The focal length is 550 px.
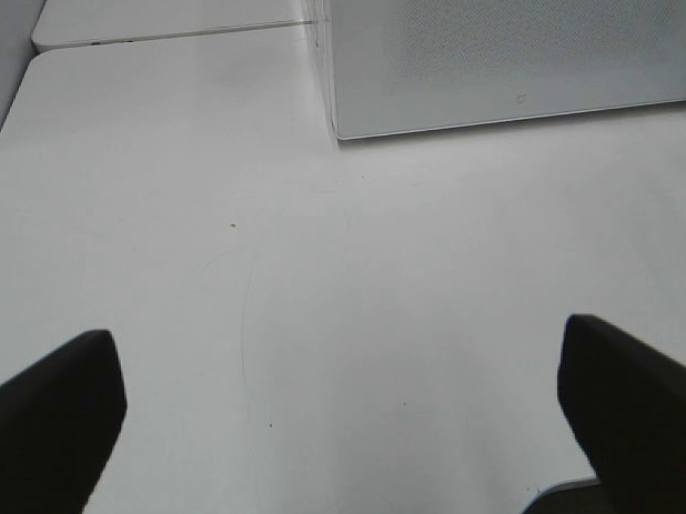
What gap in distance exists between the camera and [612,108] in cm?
51.8

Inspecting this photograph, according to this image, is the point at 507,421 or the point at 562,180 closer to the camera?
the point at 507,421

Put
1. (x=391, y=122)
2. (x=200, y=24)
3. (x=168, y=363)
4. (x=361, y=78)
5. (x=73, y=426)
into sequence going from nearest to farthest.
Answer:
(x=73, y=426) < (x=168, y=363) < (x=361, y=78) < (x=391, y=122) < (x=200, y=24)

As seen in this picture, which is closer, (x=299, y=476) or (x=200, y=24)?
(x=299, y=476)

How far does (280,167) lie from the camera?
515mm

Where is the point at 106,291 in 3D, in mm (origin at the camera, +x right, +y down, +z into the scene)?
(-187, 27, 437)

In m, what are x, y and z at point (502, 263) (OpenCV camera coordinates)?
(0.124, 0.005, 0.430)

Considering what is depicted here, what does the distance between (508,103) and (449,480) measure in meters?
0.329

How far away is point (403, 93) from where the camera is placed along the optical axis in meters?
0.471

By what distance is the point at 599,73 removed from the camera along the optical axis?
0.481 meters

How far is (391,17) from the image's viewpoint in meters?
0.413

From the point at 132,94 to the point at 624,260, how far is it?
514mm

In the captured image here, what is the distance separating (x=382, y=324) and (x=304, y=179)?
16.9cm

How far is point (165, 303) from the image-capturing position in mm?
427

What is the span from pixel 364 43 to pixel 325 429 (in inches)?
11.24

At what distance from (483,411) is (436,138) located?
0.270m

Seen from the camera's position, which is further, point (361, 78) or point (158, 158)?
point (158, 158)

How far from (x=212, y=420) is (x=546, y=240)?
287mm

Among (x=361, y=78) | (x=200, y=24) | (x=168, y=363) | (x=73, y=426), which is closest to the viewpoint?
(x=73, y=426)

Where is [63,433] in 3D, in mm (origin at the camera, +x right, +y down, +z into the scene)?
(-49, 31, 99)

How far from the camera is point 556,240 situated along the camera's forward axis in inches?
17.35

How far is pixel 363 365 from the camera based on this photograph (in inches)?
15.12

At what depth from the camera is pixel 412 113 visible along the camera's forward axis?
0.492 meters
